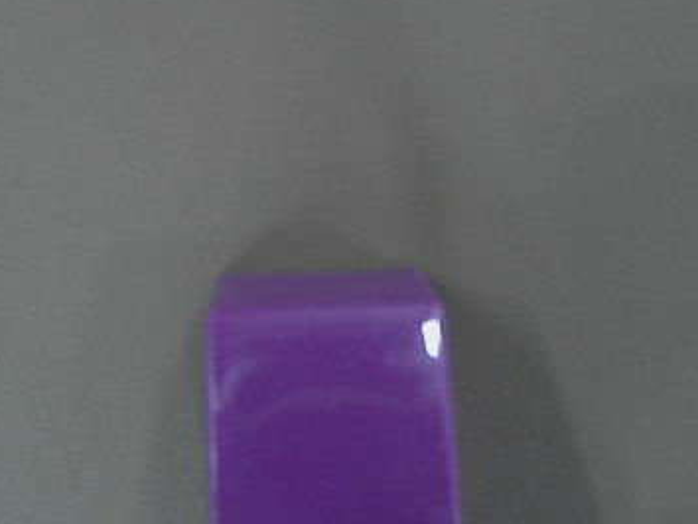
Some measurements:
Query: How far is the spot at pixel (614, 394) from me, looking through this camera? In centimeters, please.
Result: Estimated at 14.7 centimeters.
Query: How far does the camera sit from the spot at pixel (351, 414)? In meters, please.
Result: I'd estimate 0.115 meters.
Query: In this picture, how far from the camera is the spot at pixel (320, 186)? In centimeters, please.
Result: 13.8 centimeters from the camera.
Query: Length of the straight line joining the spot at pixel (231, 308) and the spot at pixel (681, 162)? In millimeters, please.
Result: Looks like 72 millimeters.
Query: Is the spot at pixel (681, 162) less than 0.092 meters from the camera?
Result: no
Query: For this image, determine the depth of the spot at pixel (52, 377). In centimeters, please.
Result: Roughly 14.1 centimeters.
